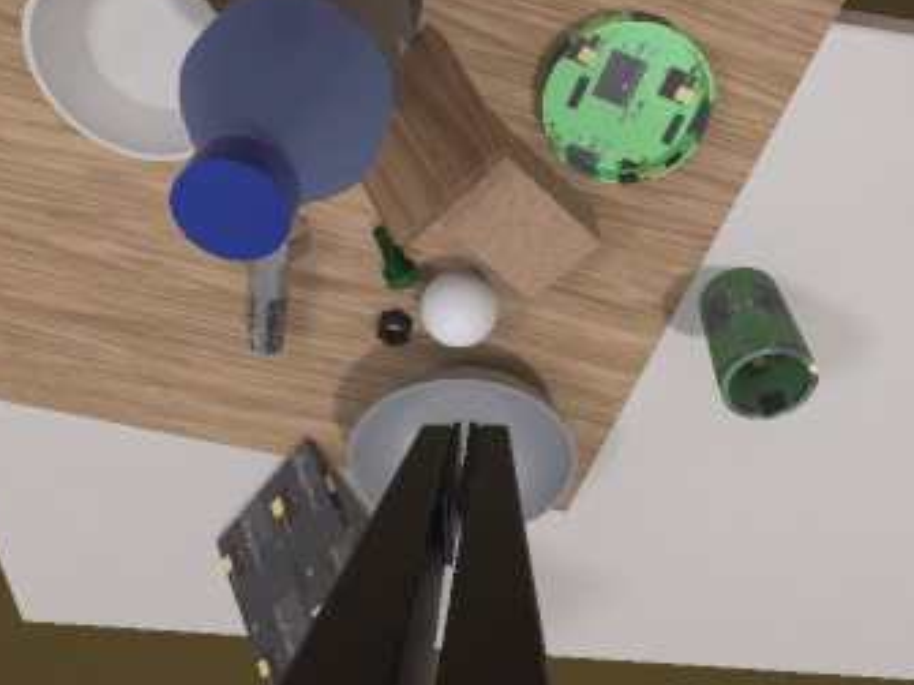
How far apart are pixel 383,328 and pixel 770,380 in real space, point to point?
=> ~22.1 centimeters
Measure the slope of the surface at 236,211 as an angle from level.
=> ~0°
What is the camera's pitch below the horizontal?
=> ~50°
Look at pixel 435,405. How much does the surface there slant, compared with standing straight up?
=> ~89°
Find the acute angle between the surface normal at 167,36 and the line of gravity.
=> ~0°
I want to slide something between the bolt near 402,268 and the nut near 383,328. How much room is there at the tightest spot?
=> ~2.3 centimeters
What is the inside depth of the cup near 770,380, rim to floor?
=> ~7.1 centimeters
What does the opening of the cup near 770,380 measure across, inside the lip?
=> ~4.2 centimeters
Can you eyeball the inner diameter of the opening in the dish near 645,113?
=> ~7.8 centimeters
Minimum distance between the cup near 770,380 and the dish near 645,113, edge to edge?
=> ~8.3 centimeters
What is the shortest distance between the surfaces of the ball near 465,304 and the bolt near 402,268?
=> ~0.6 centimeters
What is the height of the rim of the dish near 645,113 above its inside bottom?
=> ~1.2 centimeters
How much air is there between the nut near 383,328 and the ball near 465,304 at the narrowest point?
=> ~1.8 centimeters
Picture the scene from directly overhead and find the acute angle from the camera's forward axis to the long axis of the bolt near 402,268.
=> ~20°
